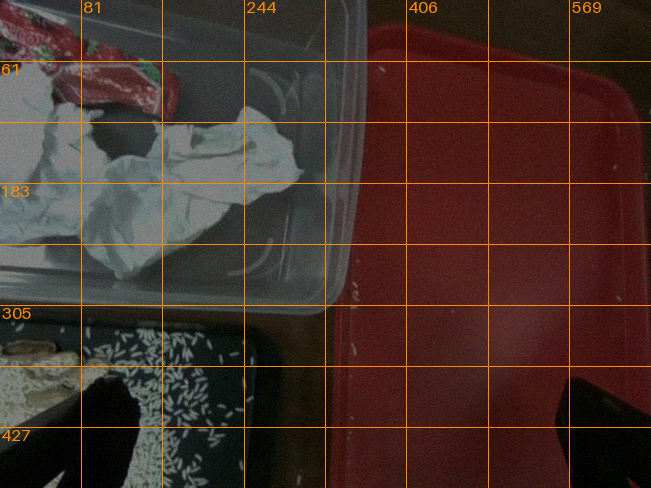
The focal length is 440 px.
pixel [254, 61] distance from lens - 310 mm
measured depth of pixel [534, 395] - 352 mm
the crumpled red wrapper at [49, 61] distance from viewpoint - 262 mm
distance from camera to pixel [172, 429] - 275 mm
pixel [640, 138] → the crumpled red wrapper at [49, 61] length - 482 mm
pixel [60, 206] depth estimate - 228 mm
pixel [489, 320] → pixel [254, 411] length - 193 mm
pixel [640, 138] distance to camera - 402 mm
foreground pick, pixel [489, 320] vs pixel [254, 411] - pixel [254, 411]
